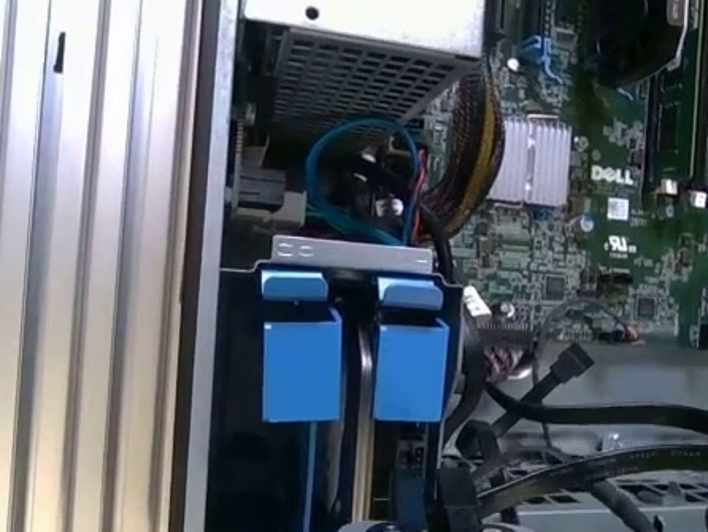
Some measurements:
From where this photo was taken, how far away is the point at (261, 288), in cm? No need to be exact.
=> The camera is 16 centimetres from the point at (261, 288).
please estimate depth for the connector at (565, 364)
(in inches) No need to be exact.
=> Its depth is about 12 inches.
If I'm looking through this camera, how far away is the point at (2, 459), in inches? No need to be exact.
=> Close to 11 inches.
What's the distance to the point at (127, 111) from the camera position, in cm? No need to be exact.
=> Approximately 31 centimetres.
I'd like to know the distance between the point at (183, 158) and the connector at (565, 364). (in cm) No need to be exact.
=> Just about 21 centimetres.
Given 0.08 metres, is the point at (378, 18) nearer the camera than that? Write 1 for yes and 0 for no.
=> 0
